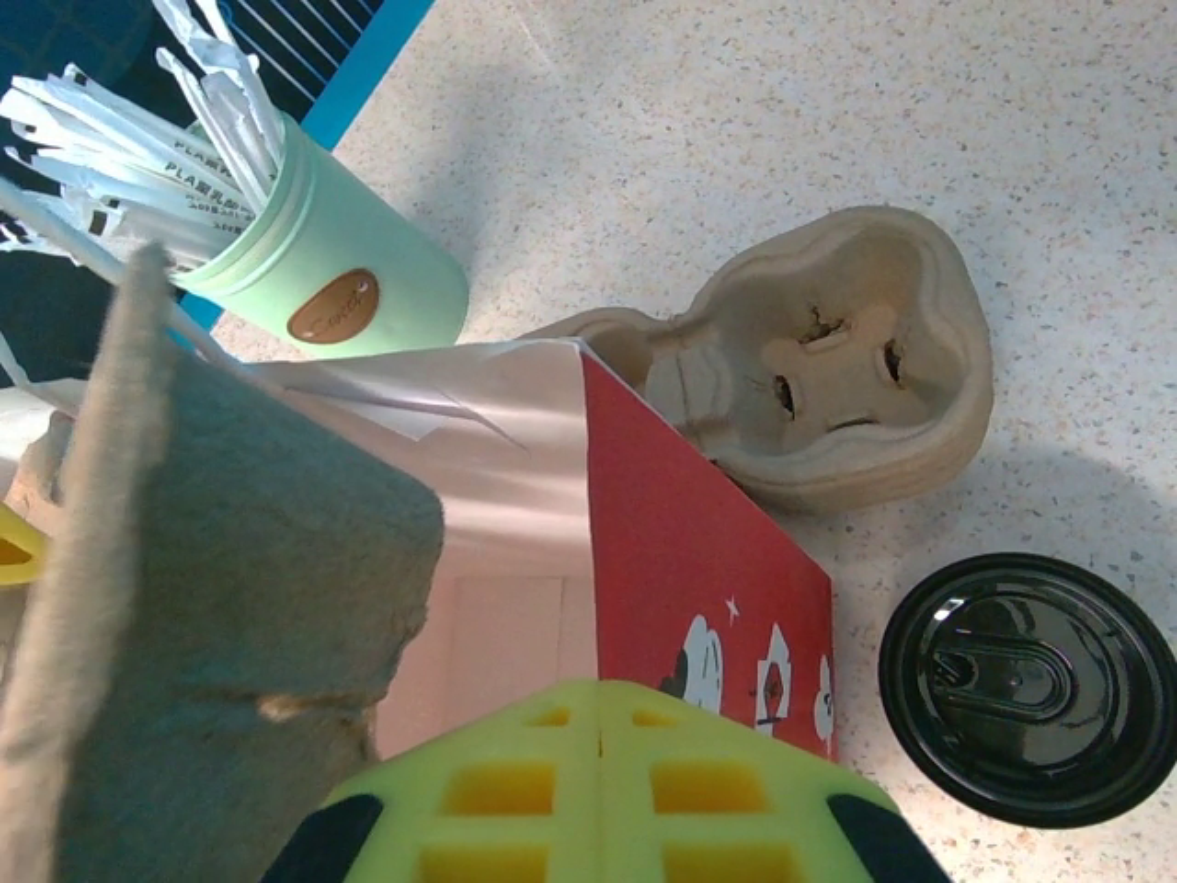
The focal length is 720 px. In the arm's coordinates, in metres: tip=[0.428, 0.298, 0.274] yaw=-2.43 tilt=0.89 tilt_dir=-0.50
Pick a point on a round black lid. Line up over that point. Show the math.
Round black lid: at (1028, 683)
Spot straight below the gripper: (820, 713)
Error right in the image ~ 0.074 m
Error up in the image ~ 0.010 m
Image right, in the arm's axes = (cos(yaw), sin(yaw)) = (cos(-2.43), sin(-2.43)) = (-0.757, -0.653)
Image up, in the arm's axes = (-sin(yaw), cos(yaw)) = (0.653, -0.757)
Move = error right * image right + error up * image up = 0.074 * (-0.757, -0.653) + 0.010 * (0.653, -0.757) = (-0.049, -0.056) m
Target = tip + move = (0.428, 0.298) + (-0.049, -0.056) = (0.379, 0.242) m
Distance to move = sqrt((-0.049)**2 + (-0.056)**2) = 0.074 m
Lined up already (within 0.02 m)? 0.074 >= 0.02, so no
